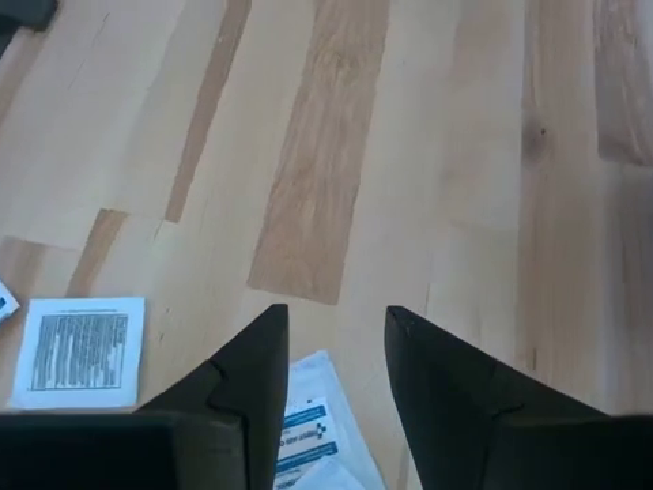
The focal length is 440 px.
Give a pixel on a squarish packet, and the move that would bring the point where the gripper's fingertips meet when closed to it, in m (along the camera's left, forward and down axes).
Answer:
[82, 350], offset (0.115, 0.084, 0.029)

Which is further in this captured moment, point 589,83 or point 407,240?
point 589,83

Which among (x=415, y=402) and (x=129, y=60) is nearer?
(x=415, y=402)

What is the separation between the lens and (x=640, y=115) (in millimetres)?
271

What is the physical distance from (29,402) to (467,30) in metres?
0.317

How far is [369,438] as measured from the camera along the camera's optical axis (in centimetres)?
18.6

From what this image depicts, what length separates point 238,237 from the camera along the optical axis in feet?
0.728

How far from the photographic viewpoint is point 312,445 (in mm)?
185

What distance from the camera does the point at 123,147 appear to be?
236 mm

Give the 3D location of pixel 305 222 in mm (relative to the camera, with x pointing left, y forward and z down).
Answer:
(11, 229, -12)

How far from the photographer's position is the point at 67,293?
203mm

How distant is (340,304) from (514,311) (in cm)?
8.4

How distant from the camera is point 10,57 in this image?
0.253m

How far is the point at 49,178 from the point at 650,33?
37.4 cm

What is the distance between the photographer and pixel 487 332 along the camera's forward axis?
21.2 cm

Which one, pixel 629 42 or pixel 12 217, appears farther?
pixel 629 42

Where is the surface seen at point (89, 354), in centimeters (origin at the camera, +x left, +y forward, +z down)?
(10.8, 19.3, 5.0)

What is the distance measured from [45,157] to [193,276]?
11.1cm
